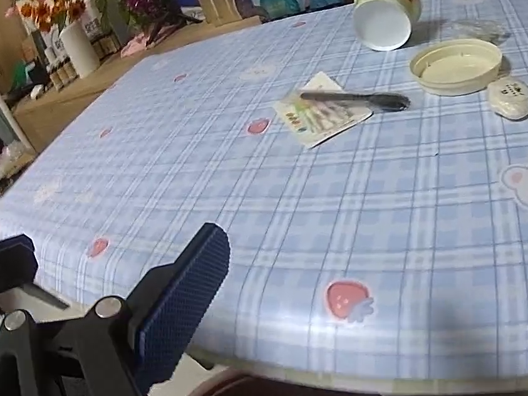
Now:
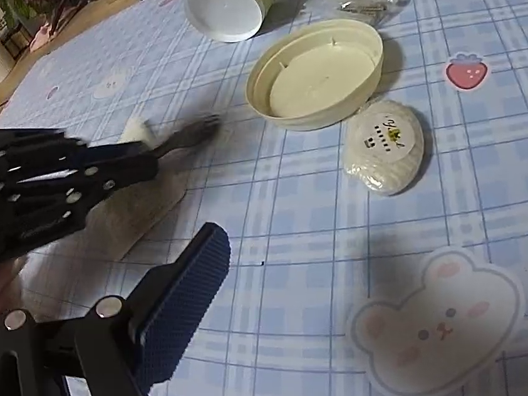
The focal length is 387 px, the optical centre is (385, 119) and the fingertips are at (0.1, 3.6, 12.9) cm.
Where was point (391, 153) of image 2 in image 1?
[518, 97]
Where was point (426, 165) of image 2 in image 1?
out of view
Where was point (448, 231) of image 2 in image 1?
out of view
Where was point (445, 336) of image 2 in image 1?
out of view
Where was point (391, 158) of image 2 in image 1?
[517, 99]
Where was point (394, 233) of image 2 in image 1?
[520, 137]
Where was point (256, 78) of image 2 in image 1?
[414, 66]
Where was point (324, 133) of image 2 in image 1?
[467, 96]
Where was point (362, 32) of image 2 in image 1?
[486, 47]
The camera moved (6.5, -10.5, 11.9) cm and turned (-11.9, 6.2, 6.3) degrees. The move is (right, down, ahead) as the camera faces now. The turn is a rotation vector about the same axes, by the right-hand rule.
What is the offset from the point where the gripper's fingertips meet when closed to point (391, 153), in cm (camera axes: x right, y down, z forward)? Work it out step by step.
Same point in image 1: (518, 97)
Lens distortion: small
With the camera's turn undone = (518, 97) rotated by (11.9, -6.2, -6.3) degrees = (469, 4)
Shift in y = 4 - 153 = -149 px
Pixels from centre = 4 - 119 = -115 px
Depth = (focal length * move down - pixels from centre * move ahead) / shift = (387 * (-10.5) - (-115) * 11.9) / (-149) = (-4063.5 - (-1368.5)) / (-149) = -2695 / (-149) = 18.1 cm
Right of the camera = (x - centre x) * depth / focal length = (391 - 385) * 18.1 / 387 = 0.3 cm
Down from the camera = (y - centre y) * depth / focal length = (153 - 119) * 18.1 / 387 = 1.6 cm
From the fingertips = (right, down, depth) - fingertips = (0.3, 1.6, 18.1) - (0.1, 3.6, 12.9) = (0.2, -2.0, 5.2) cm
Between the fingers? no
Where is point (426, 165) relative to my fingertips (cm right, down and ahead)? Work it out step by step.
Same point in image 1: out of view, so can't triangulate
Depth ≈ 18.6 cm
Right of the camera = (x - centre x) * depth / focal length = (426 - 385) * 18.6 / 387 = 2.0 cm
Down from the camera = (y - centre y) * depth / focal length = (165 - 119) * 18.6 / 387 = 2.2 cm
From the fingertips = (right, down, depth) - fingertips = (2.0, 2.2, 18.6) - (0.1, 3.6, 12.9) = (1.9, -1.4, 5.7) cm
Between the fingers? no
